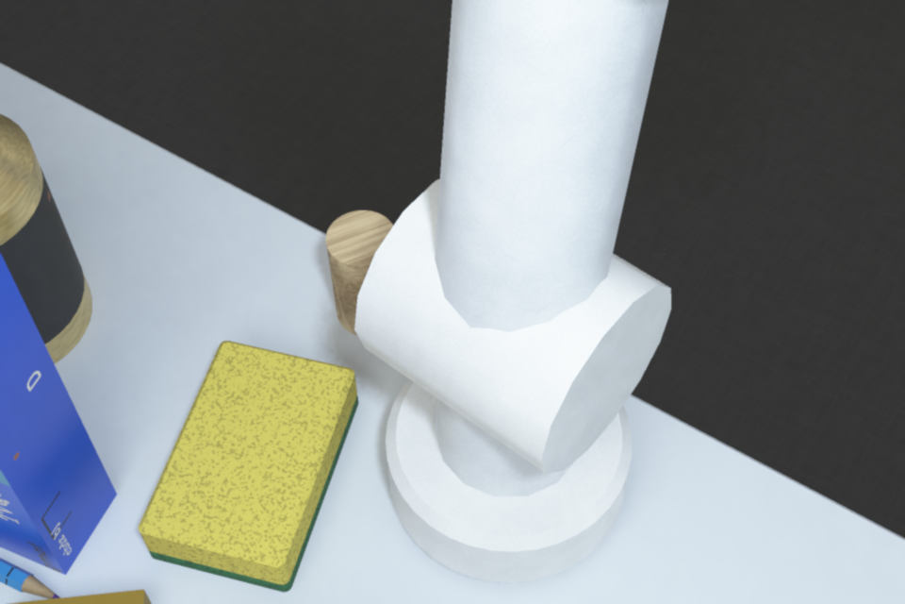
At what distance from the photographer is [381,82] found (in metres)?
1.74

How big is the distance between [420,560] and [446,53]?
1337 mm

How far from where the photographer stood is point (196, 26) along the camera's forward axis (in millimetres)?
1802

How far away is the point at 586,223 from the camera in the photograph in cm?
36.2

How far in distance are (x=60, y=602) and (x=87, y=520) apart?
0.03 metres

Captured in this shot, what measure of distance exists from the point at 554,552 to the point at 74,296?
225 mm

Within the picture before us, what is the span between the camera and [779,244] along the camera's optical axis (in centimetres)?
157.0

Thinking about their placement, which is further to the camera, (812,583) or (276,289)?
(276,289)

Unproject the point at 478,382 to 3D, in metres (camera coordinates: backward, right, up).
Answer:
(-0.401, 0.008, -0.025)

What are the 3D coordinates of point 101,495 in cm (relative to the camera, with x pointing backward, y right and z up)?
(-50.3, -13.4, -7.4)

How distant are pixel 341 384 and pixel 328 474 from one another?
0.04 meters

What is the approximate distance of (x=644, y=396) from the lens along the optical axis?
1451 mm

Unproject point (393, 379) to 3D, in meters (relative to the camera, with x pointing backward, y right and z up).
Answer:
(-0.545, -0.024, -0.032)

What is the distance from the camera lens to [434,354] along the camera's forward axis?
0.41 metres

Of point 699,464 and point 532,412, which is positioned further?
point 699,464

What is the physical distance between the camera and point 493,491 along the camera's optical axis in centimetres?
47.2

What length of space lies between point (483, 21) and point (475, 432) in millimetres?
168

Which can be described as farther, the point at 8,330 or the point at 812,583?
the point at 812,583

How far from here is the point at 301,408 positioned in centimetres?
50.9

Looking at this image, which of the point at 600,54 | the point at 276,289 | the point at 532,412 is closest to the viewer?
the point at 600,54

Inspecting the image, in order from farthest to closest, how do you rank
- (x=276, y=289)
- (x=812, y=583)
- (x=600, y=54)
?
(x=276, y=289)
(x=812, y=583)
(x=600, y=54)

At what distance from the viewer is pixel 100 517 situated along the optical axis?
0.51 m

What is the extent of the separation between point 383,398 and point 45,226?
5.87 inches
